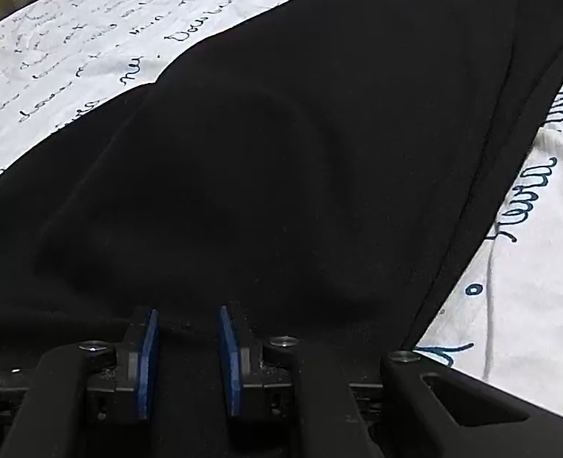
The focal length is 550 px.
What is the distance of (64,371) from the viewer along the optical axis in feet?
0.287

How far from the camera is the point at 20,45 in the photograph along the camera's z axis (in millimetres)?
553

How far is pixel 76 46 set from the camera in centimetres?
45.9

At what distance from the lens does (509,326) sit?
0.434ft

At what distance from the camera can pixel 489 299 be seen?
0.459 ft

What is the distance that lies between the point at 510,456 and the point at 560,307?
0.079 m

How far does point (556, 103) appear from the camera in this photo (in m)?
0.183

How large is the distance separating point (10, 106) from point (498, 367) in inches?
15.74

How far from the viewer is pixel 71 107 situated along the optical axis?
339 millimetres

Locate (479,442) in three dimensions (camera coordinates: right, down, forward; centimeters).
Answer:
(2.8, 3.0, 6.9)

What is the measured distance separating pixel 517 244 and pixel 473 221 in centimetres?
1.5

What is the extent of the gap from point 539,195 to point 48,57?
45.8cm

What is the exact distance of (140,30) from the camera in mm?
426

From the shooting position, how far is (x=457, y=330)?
0.136 metres

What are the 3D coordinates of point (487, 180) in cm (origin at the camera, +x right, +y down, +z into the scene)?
(6.4, -1.4, 16.1)

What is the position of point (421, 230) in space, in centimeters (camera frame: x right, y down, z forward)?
(4.0, 0.1, 15.3)
